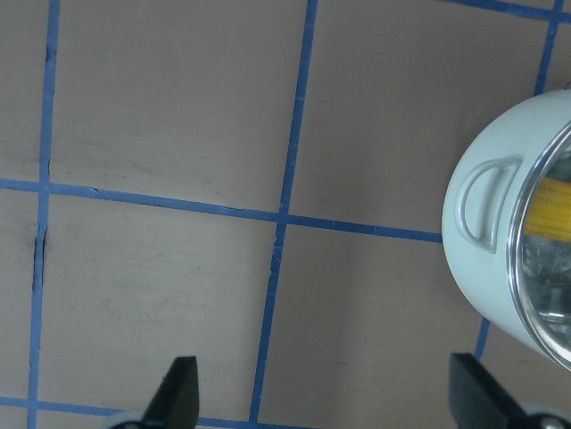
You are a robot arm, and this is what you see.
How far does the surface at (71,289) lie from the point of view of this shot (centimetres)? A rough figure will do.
43 cm.
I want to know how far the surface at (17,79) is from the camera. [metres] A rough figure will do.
The depth is 0.39 m.
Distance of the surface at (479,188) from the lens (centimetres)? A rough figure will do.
Around 34 cm.
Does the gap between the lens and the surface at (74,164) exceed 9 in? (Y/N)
Y
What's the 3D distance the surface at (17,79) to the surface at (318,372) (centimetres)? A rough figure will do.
About 43 cm, straight-line.
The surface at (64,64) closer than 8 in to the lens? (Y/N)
N
